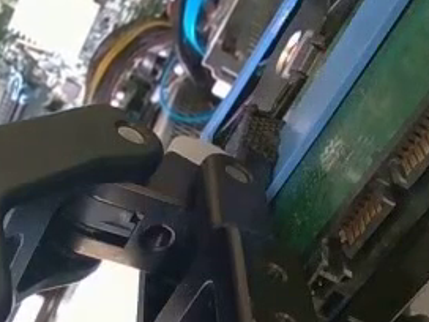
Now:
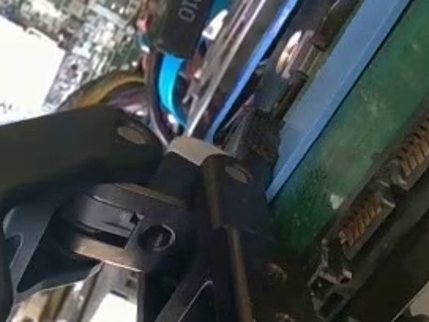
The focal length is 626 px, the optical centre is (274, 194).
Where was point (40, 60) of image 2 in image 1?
[78, 13]
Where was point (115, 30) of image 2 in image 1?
out of view
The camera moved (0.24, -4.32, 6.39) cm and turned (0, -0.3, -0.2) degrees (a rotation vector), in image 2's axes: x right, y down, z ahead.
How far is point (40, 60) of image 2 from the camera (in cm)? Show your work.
Same point in image 1: (78, 13)
Lens distortion: small
Without the rotation = (78, 13) rotated by (0, 0.3, 0.2) degrees = (82, 13)
Parallax in y = 13 - 60 = -47 px
Pixels from centre = 13 - 194 = -181 px
Depth = (focal length * move down - pixels from centre * move ahead) / parallax = (626 * (-4.32) - (-181) * 6.39) / (-47) = (-2704.32 - (-1156.59)) / (-47) = -1547.73 / (-47) = 32.9 cm
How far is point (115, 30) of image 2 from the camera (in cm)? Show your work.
Same point in image 1: out of view, so can't triangulate
Depth by eye: about 31.9 cm
